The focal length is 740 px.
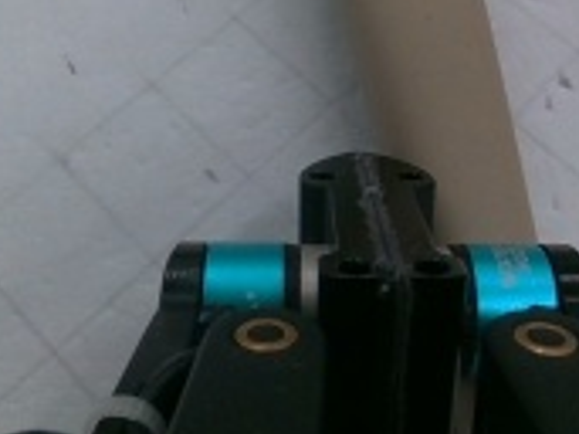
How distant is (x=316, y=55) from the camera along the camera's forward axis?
0.127m

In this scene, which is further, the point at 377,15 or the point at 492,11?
the point at 492,11

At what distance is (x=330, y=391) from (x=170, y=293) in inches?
0.76

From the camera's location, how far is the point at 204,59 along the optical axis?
0.414 ft

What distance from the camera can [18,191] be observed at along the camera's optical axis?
0.116m

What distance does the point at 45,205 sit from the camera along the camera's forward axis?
0.115 meters

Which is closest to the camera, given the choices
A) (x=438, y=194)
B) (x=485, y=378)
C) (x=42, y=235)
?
(x=485, y=378)

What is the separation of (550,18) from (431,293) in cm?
8.1

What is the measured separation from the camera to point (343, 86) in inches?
4.93

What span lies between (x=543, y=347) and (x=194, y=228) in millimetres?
62

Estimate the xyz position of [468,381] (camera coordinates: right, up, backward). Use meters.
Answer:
(0.019, -0.017, -0.079)

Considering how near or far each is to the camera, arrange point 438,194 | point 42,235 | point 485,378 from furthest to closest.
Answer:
point 42,235, point 438,194, point 485,378

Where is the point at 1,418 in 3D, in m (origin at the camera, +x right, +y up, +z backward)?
(-0.040, -0.028, -0.104)

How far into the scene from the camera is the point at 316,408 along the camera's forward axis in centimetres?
5.9

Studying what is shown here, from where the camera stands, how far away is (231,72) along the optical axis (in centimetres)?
12.6

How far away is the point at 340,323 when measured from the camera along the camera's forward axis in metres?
0.073

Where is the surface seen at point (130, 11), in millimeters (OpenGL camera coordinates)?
(-28, 37, -130)

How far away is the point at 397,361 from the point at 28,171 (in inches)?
2.82

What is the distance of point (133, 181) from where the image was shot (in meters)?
0.117

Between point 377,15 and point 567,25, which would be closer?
point 377,15

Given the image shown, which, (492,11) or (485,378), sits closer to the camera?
(485,378)

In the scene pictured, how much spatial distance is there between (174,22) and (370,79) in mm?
48

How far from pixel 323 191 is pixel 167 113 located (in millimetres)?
45
